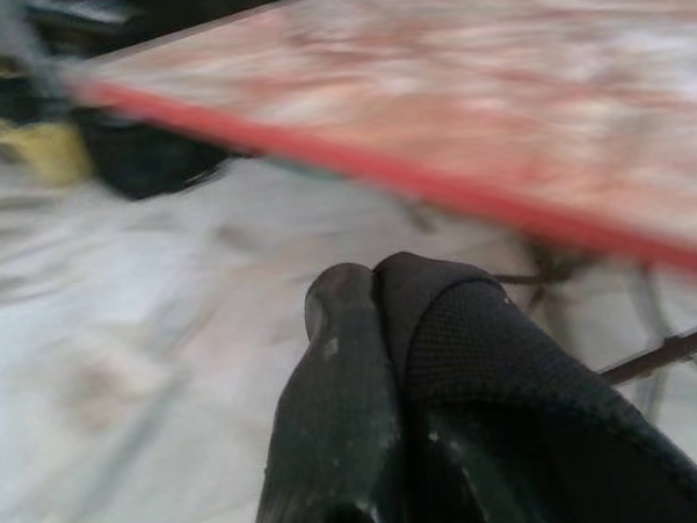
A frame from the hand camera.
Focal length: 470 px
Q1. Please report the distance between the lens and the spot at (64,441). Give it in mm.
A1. Approx. 926mm.

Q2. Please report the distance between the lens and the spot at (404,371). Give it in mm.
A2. Approx. 67mm.

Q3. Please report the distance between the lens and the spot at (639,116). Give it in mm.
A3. Approx. 278mm.

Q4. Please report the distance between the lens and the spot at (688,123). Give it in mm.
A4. Approx. 268mm.

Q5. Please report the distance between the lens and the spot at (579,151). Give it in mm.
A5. Approx. 245mm.

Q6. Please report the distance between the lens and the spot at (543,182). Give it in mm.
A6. Approx. 223mm.

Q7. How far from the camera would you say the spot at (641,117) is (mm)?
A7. Approx. 277mm.

